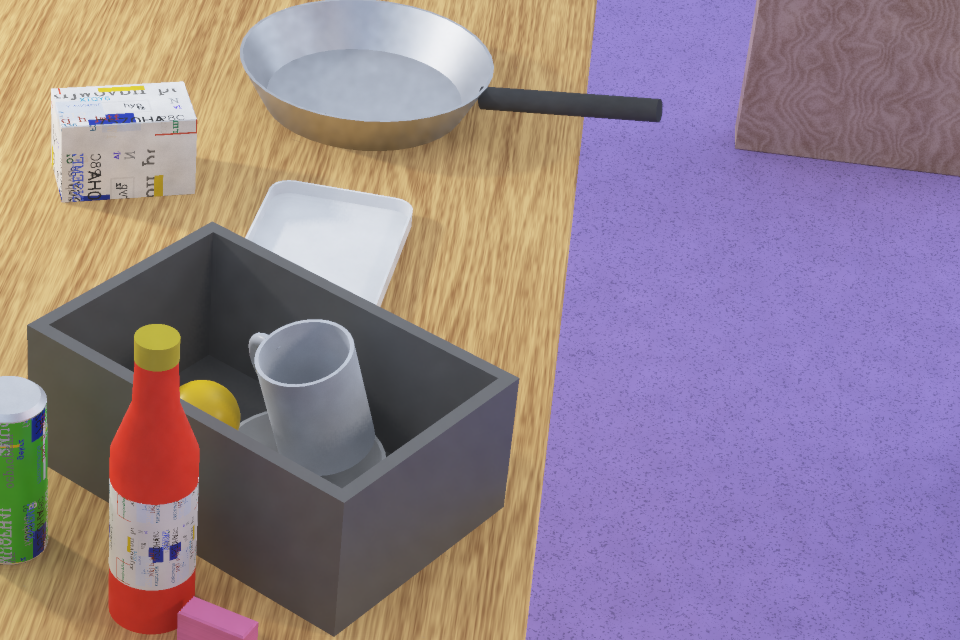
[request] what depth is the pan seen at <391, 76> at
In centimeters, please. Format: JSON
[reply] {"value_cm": 242}
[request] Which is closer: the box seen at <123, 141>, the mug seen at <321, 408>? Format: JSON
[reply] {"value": "mug"}
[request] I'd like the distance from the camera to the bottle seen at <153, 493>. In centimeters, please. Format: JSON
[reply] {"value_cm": 167}
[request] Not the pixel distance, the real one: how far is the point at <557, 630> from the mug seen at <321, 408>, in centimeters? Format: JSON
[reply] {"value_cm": 111}
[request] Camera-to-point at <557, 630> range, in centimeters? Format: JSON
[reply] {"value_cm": 286}
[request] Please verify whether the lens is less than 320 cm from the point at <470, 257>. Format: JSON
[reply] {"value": true}
